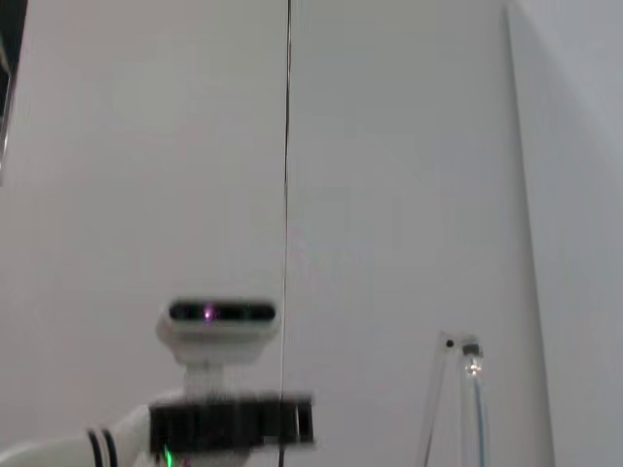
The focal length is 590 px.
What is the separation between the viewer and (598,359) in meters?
0.673

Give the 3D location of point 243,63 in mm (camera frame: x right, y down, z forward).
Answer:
(-111, -255, 879)

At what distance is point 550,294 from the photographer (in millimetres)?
797

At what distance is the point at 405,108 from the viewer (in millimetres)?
886

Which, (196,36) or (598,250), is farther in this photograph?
(196,36)

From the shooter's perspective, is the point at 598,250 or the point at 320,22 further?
the point at 320,22

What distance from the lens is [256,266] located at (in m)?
0.819

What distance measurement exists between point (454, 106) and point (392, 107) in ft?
0.309

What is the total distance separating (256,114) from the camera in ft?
2.838

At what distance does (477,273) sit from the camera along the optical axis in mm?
841

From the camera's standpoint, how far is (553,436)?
30.04 inches

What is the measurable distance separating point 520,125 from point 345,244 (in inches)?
12.80

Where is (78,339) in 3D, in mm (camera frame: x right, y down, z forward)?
(-315, 137, 781)

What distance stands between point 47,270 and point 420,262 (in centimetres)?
51.1

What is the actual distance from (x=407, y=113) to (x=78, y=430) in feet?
2.055

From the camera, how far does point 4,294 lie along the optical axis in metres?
0.789

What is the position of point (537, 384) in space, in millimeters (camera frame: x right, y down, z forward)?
(298, 204, 809)

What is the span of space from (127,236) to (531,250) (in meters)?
0.572

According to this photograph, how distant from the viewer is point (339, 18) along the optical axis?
0.906 metres

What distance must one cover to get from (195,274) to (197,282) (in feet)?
0.037
